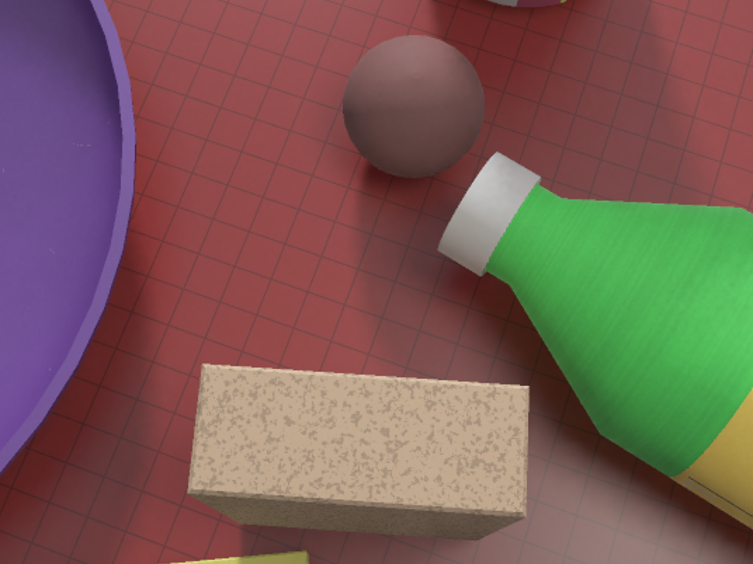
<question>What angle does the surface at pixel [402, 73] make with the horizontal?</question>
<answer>10°</answer>
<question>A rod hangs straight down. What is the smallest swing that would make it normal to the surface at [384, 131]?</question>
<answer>51°</answer>
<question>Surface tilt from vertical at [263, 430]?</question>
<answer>90°</answer>
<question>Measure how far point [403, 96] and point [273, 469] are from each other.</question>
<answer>12.1 centimetres</answer>
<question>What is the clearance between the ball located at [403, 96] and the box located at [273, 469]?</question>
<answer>7.1 centimetres</answer>
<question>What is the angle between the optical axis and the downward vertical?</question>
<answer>15°</answer>
